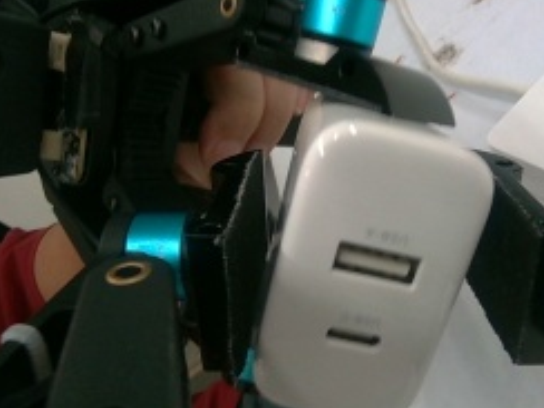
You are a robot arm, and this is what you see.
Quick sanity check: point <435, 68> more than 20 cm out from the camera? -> Yes
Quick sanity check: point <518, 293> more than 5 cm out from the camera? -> Yes
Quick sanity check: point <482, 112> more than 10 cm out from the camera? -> Yes
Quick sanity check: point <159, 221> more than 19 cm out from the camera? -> No
